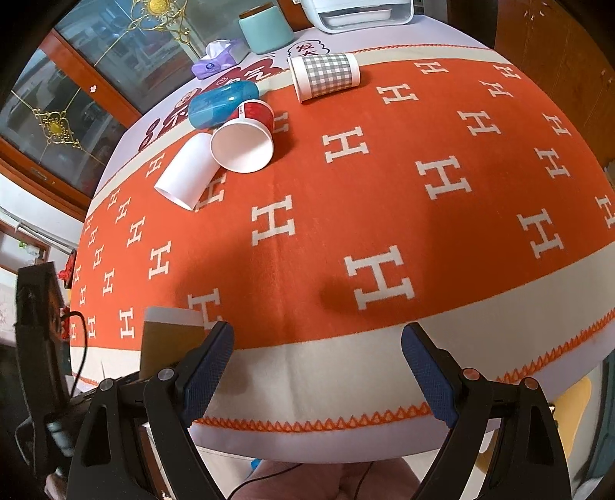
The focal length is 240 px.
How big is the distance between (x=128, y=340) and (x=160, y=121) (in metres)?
0.566

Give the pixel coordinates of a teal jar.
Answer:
(265, 28)

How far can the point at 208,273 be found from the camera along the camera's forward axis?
239 mm

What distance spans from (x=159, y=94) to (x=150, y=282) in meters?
0.778

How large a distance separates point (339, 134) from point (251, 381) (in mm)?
279

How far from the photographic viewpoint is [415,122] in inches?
8.83

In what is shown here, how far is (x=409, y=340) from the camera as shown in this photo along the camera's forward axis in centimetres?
10.9

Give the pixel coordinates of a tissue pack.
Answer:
[216,57]

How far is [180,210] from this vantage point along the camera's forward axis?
28.7 cm

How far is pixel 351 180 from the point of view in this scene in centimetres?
22.3

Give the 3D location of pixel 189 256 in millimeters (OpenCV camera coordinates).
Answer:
(-155, -9, 255)

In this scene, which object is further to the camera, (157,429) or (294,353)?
(294,353)

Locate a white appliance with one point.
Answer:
(354,12)

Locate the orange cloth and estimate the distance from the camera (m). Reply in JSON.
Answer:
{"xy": [384, 192], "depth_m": 0.210}

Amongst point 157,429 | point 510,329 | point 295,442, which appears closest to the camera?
point 157,429

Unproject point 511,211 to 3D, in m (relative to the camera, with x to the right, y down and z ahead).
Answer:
(0.188, -0.051, 0.168)

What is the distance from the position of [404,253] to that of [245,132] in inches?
8.07

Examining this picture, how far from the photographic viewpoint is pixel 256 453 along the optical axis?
0.170 metres

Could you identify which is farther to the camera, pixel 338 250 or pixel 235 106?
pixel 235 106

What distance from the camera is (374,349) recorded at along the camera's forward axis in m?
0.174

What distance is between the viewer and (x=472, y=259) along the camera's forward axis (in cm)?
17.0
